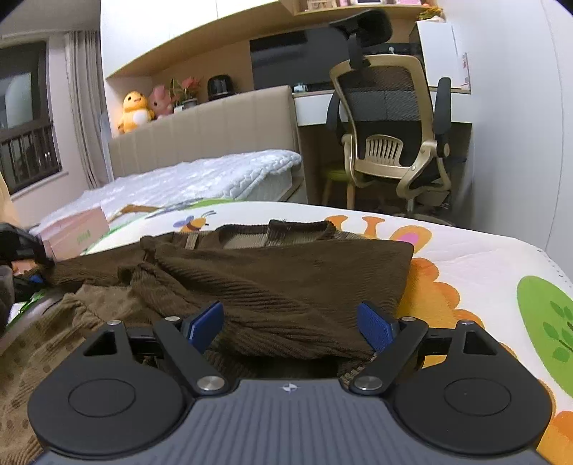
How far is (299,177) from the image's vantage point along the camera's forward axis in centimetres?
130.6

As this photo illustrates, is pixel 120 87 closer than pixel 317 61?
No

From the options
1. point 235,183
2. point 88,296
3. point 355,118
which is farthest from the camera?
point 355,118

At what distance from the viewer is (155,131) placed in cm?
144.3

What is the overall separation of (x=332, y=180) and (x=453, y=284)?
58.44 inches

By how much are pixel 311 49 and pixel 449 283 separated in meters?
1.679

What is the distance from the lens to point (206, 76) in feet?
5.504

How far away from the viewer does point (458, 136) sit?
1.112m

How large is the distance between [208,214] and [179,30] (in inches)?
61.89

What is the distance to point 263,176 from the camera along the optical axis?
0.862m

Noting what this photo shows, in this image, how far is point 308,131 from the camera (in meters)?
1.369

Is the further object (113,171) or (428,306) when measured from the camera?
(113,171)

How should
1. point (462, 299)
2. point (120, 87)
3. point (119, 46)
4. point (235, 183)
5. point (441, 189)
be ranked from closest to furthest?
point (462, 299), point (235, 183), point (441, 189), point (119, 46), point (120, 87)

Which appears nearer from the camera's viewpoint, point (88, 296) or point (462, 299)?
point (462, 299)

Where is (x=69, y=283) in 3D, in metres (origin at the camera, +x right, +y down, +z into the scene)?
(-0.265, 0.047, 0.238)

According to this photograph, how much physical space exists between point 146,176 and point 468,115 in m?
1.706

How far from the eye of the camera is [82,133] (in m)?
1.857

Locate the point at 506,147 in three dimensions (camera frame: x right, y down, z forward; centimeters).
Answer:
(81.8, -36.4, 71.8)

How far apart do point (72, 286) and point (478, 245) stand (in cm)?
46.8

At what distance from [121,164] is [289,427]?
2096 mm

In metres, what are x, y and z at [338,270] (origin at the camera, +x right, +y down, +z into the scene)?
(0.036, 0.020, 0.193)

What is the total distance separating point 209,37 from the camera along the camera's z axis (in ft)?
4.366

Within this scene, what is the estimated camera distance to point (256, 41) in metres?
1.410
